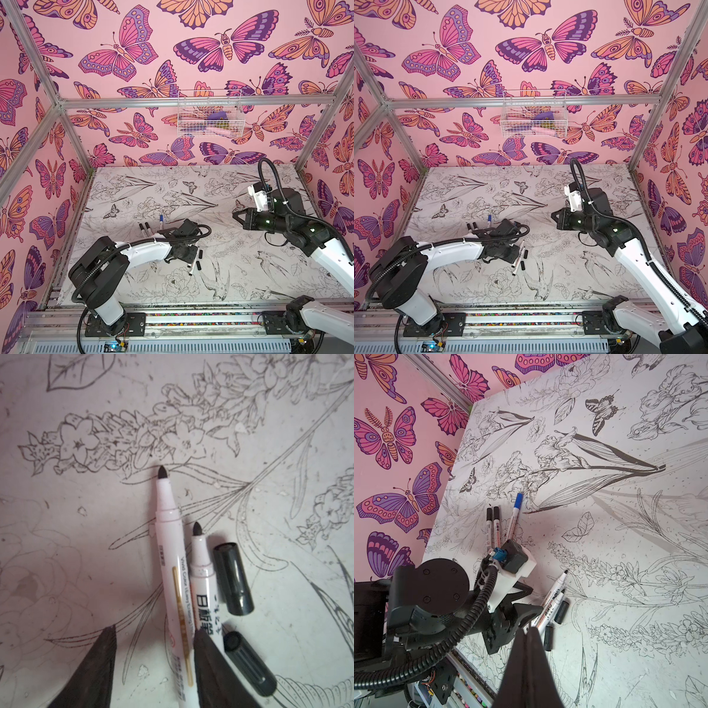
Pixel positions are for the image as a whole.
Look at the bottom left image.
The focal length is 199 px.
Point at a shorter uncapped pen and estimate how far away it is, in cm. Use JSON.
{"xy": [204, 583], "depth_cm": 10.0}
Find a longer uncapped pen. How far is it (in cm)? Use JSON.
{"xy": [173, 583], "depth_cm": 9.8}
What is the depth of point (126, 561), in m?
0.106
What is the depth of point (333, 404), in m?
0.112
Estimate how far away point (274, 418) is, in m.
0.109
